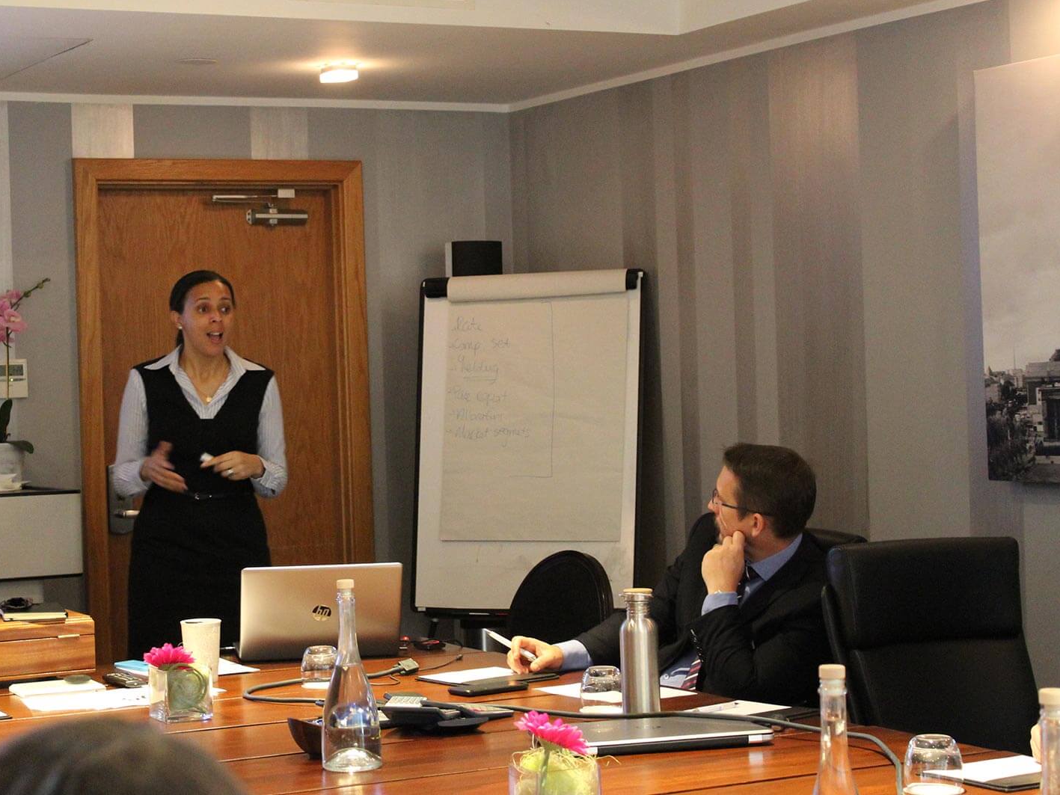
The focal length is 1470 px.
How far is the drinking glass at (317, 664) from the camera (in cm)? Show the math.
Edges: (319, 645), (319, 689)
Real span ~ 9.0 cm
Span in the image = 689 - 645 = 44 px
Distance from the camera = focal length * real span / span in the image = 1470 * 9.0 / 44 = 300.7 cm
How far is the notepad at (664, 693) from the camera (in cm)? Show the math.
Edges: (538, 688), (688, 696)
Real span ~ 28.8 cm
Span in the image = sqrt((688 - 538)**2 + (696 - 688)**2) = 150 px
Distance from the camera = focal length * real span / span in the image = 1470 * 28.8 / 150 = 282.2 cm
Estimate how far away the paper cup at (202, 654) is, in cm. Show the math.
Edges: (215, 617), (212, 686)
Real span ~ 13.5 cm
Span in the image = sqrt((215 - 212)**2 + (686 - 617)**2) = 69 px
Distance from the camera = focal length * real span / span in the image = 1470 * 13.5 / 69 = 287.6 cm
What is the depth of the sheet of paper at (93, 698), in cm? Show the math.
Edges: (26, 707), (148, 696)
Real span ~ 23.8 cm
Span in the image = sqrt((148 - 26)**2 + (707 - 696)**2) = 122 px
Distance from the camera = focal length * real span / span in the image = 1470 * 23.8 / 122 = 286.8 cm
